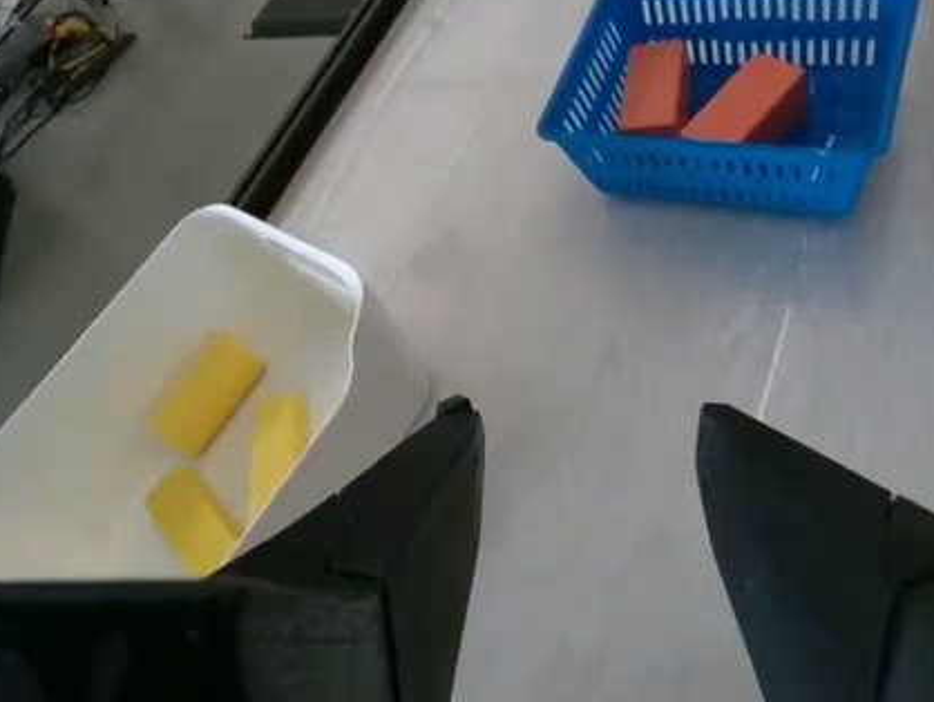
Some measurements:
- Confirm or deny: the yellow block @ (195, 408) is wider than 7.8 centimetres. Return JSON.
- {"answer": false}
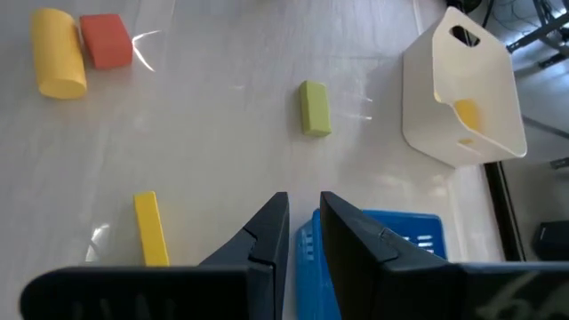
- Confirm or deny: the light green block @ (316, 127) is wider than 5.1 centimetres. Return JSON.
- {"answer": false}
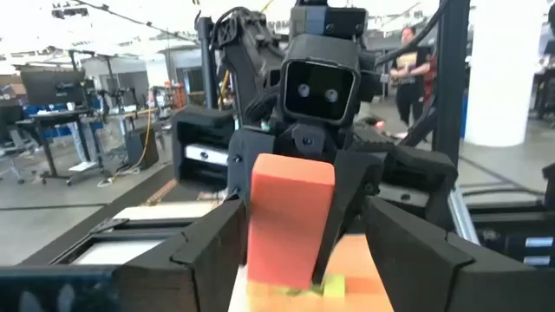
- Confirm or deny: the orange-red block is wider than 1 centimetre. Return JSON.
- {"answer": true}
